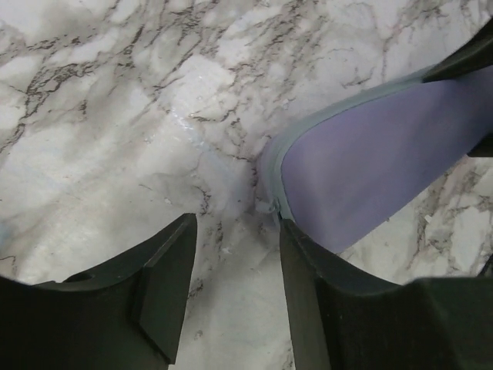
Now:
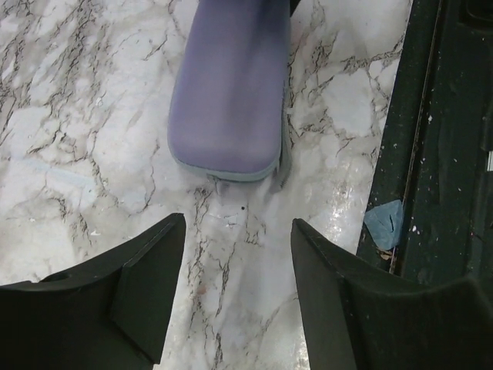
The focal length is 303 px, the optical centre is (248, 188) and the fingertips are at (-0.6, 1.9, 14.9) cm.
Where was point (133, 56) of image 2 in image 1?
[335, 75]
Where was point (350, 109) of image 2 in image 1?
[466, 242]
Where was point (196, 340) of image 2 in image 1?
out of view
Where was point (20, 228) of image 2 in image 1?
[151, 204]
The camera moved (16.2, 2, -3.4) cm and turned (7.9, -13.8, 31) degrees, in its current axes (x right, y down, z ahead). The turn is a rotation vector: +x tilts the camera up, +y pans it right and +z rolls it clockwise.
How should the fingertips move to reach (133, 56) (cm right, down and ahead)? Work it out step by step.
In image 1: (335, 75)
Lens distortion: small
Corrected for the turn = (335, 75) rotated by (-7.9, 13.8, -31) degrees = (346, 64)
Shift in x = 346 − 133 = 213 px
Pixels from centre = 346 − 248 = 98 px
Depth = (focal length × move right − pixels from centre × move ahead) / shift = (303 × 16.2 − 98 × (-3.4)) / 213 = (4908.6 − (-333.2)) / 213 = 5241.8 / 213 = 24.6 cm
Right of the camera = (x − centre x) × depth / focal length = (133 − 248) × 24.6 / 303 = -9.3 cm
Down from the camera = (y − centre y) × depth / focal length = (56 − 188) × 24.6 / 303 = -10.7 cm
From the fingertips = (right, down, depth) − fingertips = (-9.3, -10.7, 24.6) − (-0.6, 1.9, 14.9) = (-8.7, -12.6, 9.7) cm
Between the fingers? no
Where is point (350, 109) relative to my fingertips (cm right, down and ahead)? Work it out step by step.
In image 1: (466, 242)
Lens distortion: small
Corrected for the turn = (466, 242) rotated by (-7.9, 13.8, -31) degrees = (611, 127)
Shift in x = 611 − 350 = 261 px
Pixels from centre = 611 − 248 = 363 px
Depth = (focal length × move right − pixels from centre × move ahead) / shift = (303 × 16.2 − 363 × (-3.4)) / 261 = (4908.6 − (-1234.2)) / 261 = 6142.8 / 261 = 23.5 cm
Right of the camera = (x − centre x) × depth / focal length = (350 − 248) × 23.5 / 303 = 7.9 cm
Down from the camera = (y − centre y) × depth / focal length = (109 − 188) × 23.5 / 303 = -6.1 cm
From the fingertips = (right, down, depth) − fingertips = (7.9, -6.1, 23.5) − (-0.6, 1.9, 14.9) = (8.5, -8.0, 8.6) cm
Between the fingers? no
